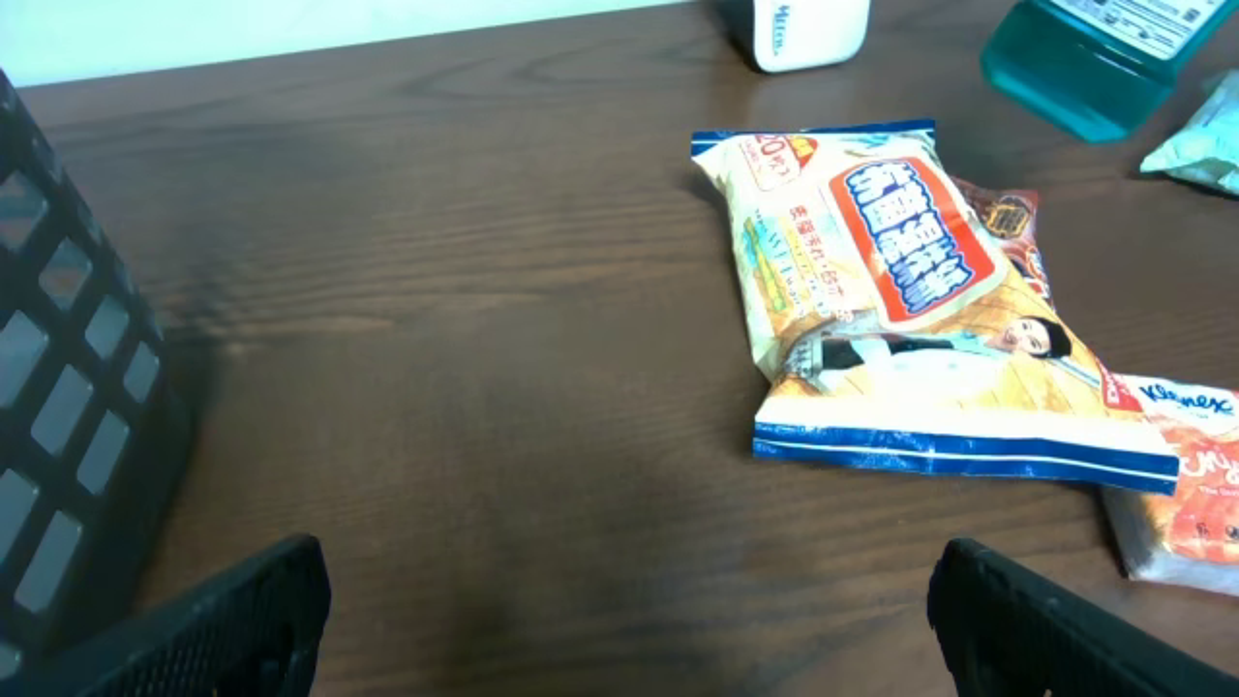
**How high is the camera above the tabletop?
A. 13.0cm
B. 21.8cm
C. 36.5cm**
B.

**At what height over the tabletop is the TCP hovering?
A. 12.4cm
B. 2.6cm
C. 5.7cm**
A.

